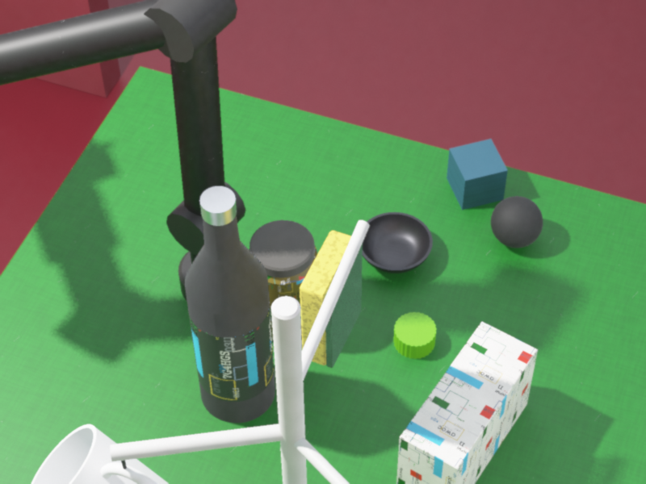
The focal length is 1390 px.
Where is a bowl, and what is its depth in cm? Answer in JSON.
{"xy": [396, 242], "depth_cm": 152.7}
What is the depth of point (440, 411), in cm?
127.9
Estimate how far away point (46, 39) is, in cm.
118.6
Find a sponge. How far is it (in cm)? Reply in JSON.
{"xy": [318, 294], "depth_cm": 114.9}
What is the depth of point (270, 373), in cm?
136.5
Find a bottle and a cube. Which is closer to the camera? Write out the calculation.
Bottle: at (229, 317), depth ≈ 124.7 cm
Cube: at (476, 173), depth ≈ 152.8 cm
Depths: 124.7 < 152.8
Closer to the camera: bottle
